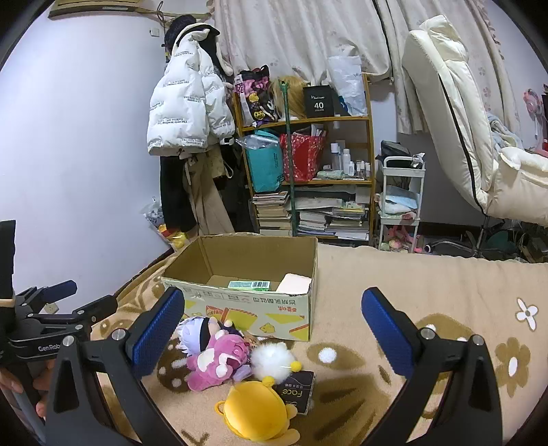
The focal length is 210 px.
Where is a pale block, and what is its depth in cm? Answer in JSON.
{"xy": [294, 283], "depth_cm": 34.4}
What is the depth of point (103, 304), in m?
0.137
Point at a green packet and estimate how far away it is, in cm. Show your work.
Position in the image: (249, 284)
Endpoints: (227, 285), (270, 286)
Apparent size = sqrt((270 - 227)^2 + (286 - 285)^2) = 43 px
Physical size ≈ 7.6 cm
Depth = focal length * physical size / apparent size = 210 * 7.6 / 43 = 37.1 cm
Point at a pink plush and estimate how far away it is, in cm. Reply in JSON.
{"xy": [219, 357], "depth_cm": 23.5}
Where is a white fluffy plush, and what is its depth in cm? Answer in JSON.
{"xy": [272, 359], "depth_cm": 24.1}
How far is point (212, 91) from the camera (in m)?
0.866
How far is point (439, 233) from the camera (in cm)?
112.5
